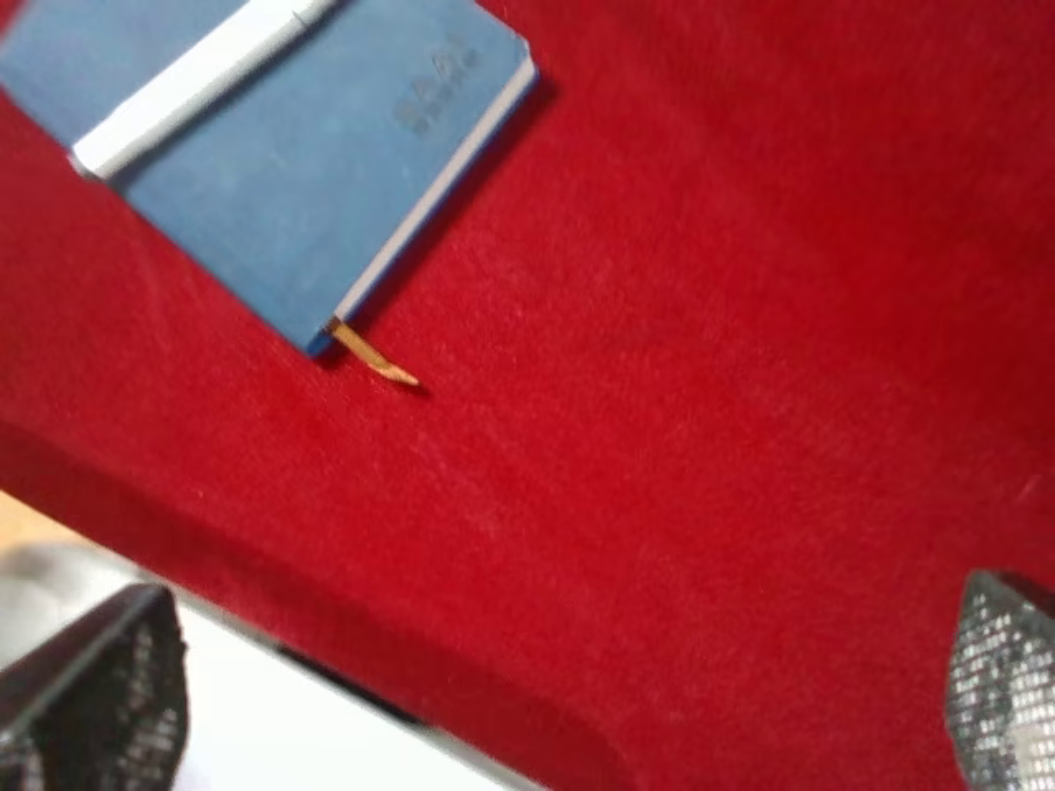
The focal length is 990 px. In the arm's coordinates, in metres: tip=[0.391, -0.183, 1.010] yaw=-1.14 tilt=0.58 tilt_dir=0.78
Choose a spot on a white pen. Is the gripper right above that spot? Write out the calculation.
White pen: pixel (261, 25)
Going straight down, the gripper lands at: (691, 580)
Error right in the picture ~ -0.178 m
Error up in the picture ~ 0.242 m
Picture right, in the arm's axes = (cos(yaw), sin(yaw)) = (cos(-1.14), sin(-1.14)) = (0.418, -0.909)
Picture up, in the arm's axes = (-sin(yaw), cos(yaw)) = (0.909, 0.418)
Move = error right * picture right + error up * picture up = -0.178 * (0.418, -0.909) + 0.242 * (0.909, 0.418) = (0.146, 0.263) m
Target = tip + move = (0.391, -0.183) + (0.146, 0.263) = (0.537, 0.080) m
Length of the move = sqrt(0.146**2 + 0.263**2) = 0.301 m
Lined up (within 0.02 m)? 0.301 >= 0.02, so no
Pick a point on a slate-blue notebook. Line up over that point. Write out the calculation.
Slate-blue notebook: pixel (299, 185)
Going straight down, the gripper lands at: (691, 580)
Error right in the picture ~ -0.165 m
Error up in the picture ~ 0.173 m
Picture right, in the arm's axes = (cos(yaw), sin(yaw)) = (cos(-1.14), sin(-1.14)) = (0.418, -0.909)
Picture up, in the arm's axes = (-sin(yaw), cos(yaw)) = (0.909, 0.418)
Move = error right * picture right + error up * picture up = -0.165 * (0.418, -0.909) + 0.173 * (0.909, 0.418) = (0.088, 0.222) m
Target = tip + move = (0.391, -0.183) + (0.088, 0.222) = (0.479, 0.039) m
Length of the move = sqrt(0.088**2 + 0.222**2) = 0.239 m
Lined up before moving (within 0.02 m)? 0.239 >= 0.02, so no
